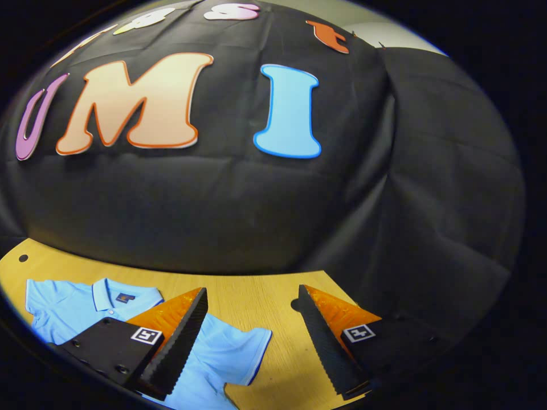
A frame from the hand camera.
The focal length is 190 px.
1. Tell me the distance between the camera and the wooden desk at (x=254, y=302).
Approximately 33.3 centimetres
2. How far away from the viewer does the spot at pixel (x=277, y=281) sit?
Approximately 42.3 centimetres
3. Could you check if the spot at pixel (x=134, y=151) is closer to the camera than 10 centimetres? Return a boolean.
False
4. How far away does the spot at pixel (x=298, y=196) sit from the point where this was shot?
Approximately 43.0 centimetres
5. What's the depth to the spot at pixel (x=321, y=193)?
Approximately 45.6 centimetres
